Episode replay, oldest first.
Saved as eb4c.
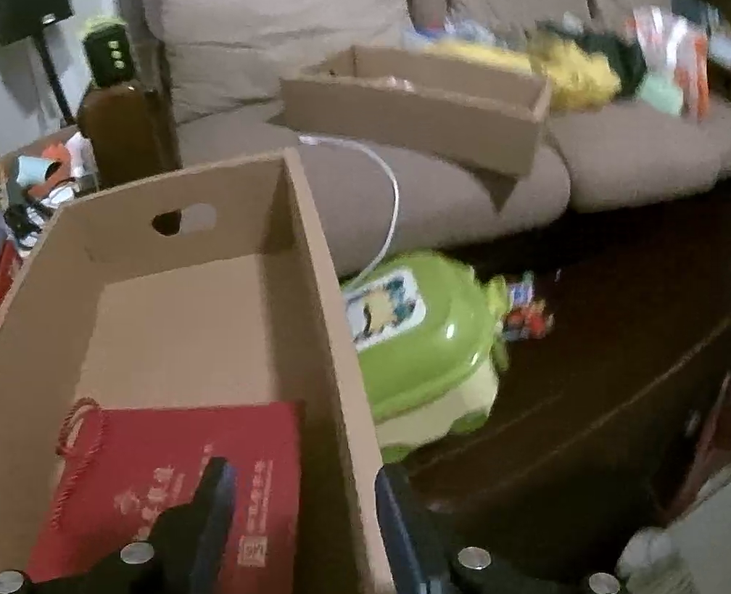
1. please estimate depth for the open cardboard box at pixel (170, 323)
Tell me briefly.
38.4cm, roughly.
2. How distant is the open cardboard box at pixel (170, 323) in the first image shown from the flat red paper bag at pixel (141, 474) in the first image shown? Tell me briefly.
Best guess: 17.6cm.
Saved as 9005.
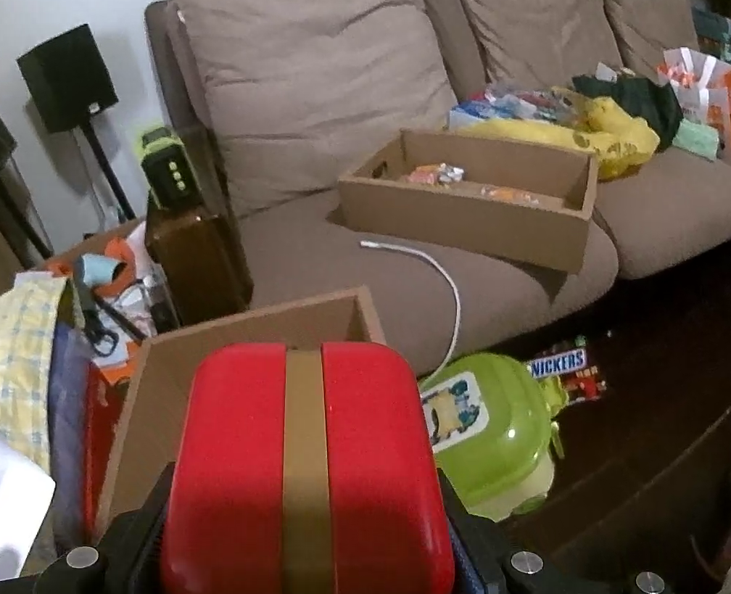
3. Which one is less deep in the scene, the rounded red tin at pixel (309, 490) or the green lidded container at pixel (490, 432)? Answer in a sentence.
The rounded red tin sits closer.
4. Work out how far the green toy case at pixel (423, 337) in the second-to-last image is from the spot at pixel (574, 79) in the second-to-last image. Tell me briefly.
About 57.7cm.
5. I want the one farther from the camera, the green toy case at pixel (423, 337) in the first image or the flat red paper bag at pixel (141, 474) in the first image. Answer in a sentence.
The green toy case is further away.
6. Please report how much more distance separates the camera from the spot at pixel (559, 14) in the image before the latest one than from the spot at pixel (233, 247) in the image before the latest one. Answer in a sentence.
My estimate is 53.6cm.
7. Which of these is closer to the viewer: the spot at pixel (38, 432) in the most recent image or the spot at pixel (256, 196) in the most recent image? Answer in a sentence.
That's the spot at pixel (38, 432) in the most recent image.
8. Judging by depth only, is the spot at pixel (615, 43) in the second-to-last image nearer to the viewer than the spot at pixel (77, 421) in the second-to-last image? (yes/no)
no
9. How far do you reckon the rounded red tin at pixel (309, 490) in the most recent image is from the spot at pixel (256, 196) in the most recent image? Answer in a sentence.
The distance is about 80.3cm.
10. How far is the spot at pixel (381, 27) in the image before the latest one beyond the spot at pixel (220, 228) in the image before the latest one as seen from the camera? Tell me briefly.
Just about 38.4cm.
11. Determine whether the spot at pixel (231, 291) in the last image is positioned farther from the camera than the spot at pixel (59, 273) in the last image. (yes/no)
no
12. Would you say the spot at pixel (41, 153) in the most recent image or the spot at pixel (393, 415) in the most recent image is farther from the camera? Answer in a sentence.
That's the spot at pixel (41, 153) in the most recent image.
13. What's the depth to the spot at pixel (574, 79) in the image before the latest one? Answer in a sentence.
It's 67.3cm away.
